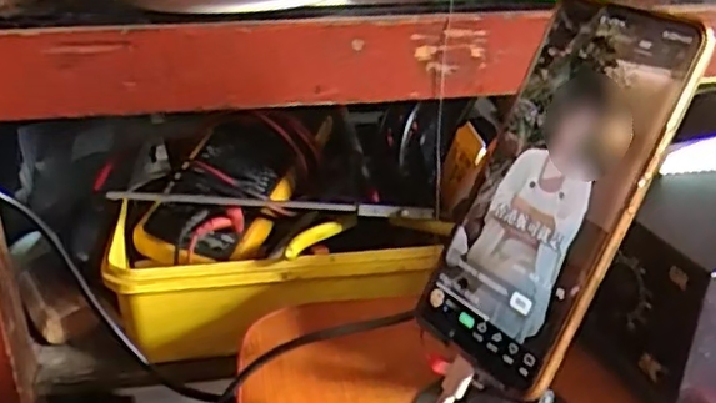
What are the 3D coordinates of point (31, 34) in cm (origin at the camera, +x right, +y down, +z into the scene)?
(-17.0, -8.7, 39.2)

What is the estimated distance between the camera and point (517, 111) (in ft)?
1.14

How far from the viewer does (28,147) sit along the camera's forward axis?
65.4 cm

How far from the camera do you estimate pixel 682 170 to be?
45.3 centimetres

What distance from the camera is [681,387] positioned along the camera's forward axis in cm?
35.5

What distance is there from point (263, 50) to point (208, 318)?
189mm

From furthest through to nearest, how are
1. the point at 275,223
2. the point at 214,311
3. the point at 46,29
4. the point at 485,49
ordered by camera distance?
1. the point at 275,223
2. the point at 214,311
3. the point at 485,49
4. the point at 46,29

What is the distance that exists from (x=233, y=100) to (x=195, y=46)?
0.04 meters

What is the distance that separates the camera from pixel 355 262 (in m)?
0.50

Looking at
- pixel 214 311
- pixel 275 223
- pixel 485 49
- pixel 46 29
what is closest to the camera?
pixel 46 29

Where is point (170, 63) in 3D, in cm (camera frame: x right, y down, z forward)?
(-10.1, -7.5, 40.5)

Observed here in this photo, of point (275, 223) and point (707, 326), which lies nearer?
point (707, 326)

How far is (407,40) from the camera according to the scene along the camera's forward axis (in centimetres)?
42.7

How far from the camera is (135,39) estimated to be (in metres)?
0.40

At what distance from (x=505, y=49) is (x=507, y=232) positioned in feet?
0.47

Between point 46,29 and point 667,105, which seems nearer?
point 667,105

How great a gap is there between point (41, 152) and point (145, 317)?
0.831ft

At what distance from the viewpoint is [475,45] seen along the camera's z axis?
0.43 metres

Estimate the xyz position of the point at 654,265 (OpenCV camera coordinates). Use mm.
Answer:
(152, 33, 391)

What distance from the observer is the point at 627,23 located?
0.32 meters

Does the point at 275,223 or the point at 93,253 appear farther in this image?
the point at 275,223

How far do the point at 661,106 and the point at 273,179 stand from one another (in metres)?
0.34

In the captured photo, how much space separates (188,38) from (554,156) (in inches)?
7.93
